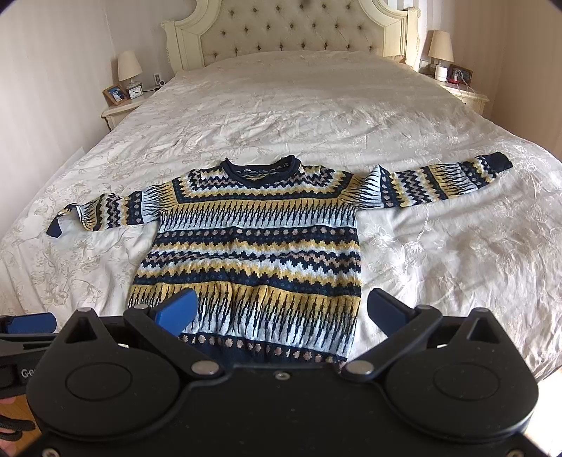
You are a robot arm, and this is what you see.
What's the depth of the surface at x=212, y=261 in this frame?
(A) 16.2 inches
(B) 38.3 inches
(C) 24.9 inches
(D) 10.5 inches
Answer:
(A)
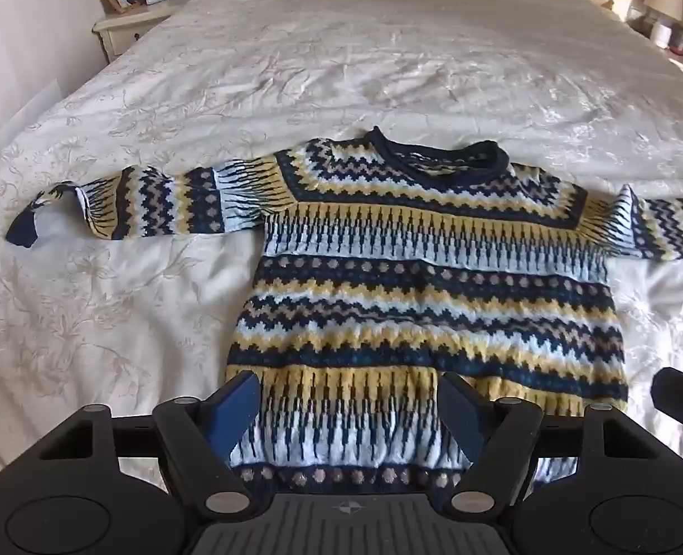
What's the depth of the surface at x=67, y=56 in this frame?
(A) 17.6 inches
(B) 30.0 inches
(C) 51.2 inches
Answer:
(C)
